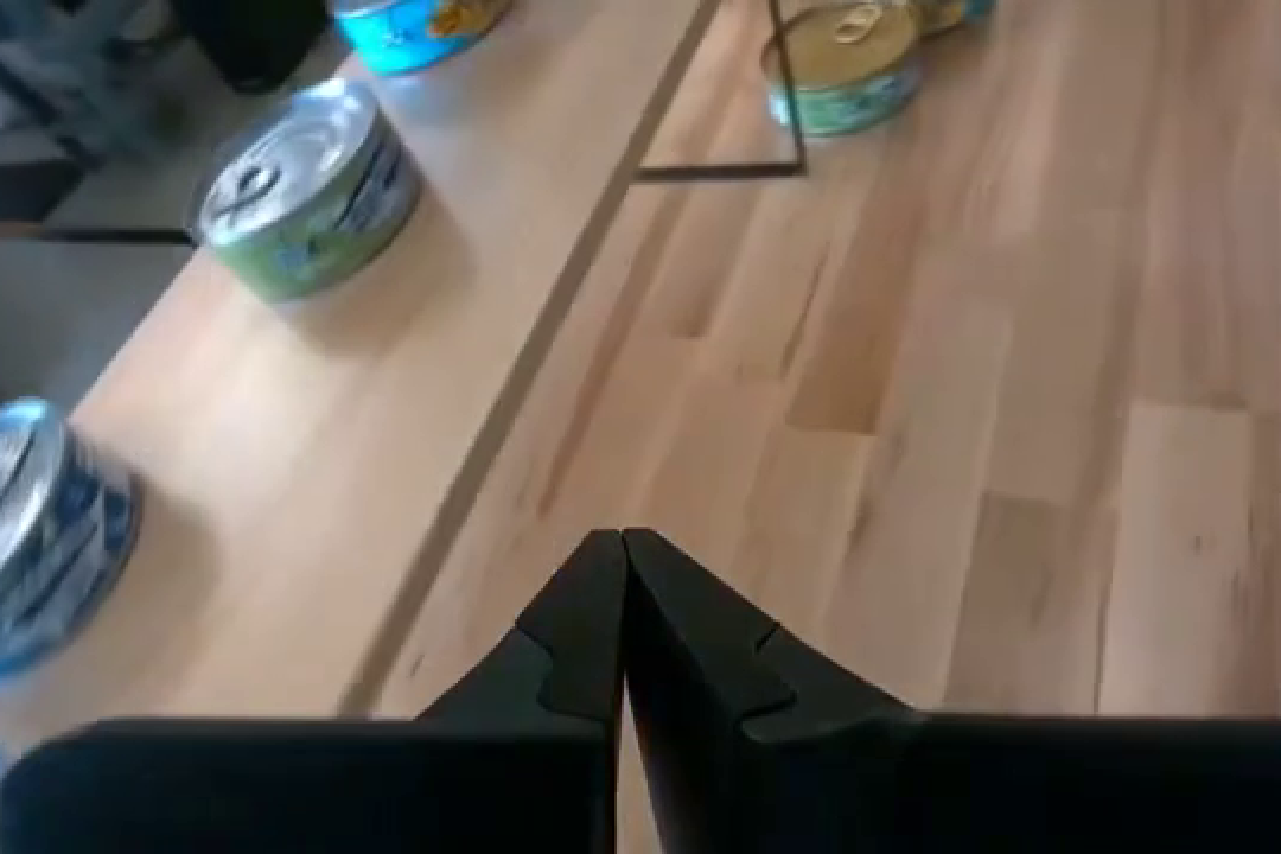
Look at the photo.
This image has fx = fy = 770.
Suppose the gold-lidded can at [850, 43] stays put and the silver-lidded can at [307, 193] is blown away from it. Would the silver-lidded can at [307, 193] drift to the right in the photo? No.
If the silver-lidded can at [307, 193] is going to bump into the gold-lidded can at [850, 43] by moving sideways, it has to move which way in the picture, right or left? Right.
If a depth image from this camera shows near things brighter, would the gold-lidded can at [850, 43] appear brighter than the silver-lidded can at [307, 193]? No.
